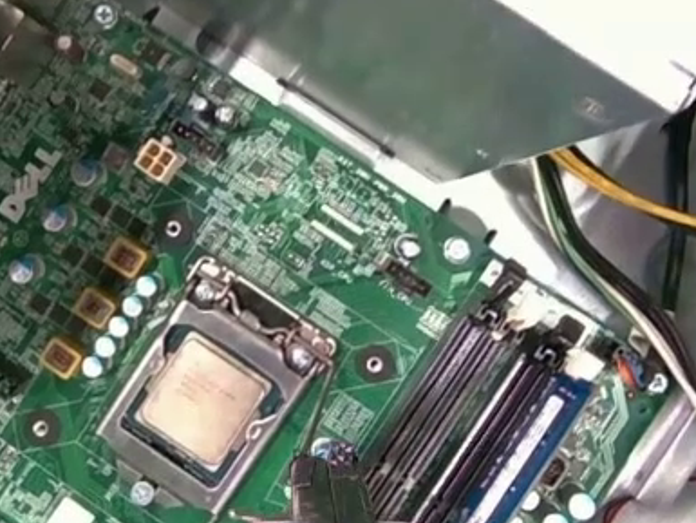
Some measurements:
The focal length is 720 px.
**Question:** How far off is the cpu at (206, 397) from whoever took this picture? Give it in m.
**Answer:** around 0.218 meters

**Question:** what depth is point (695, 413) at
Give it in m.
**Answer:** around 0.238 meters

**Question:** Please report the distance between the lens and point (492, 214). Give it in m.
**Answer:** around 0.236 meters

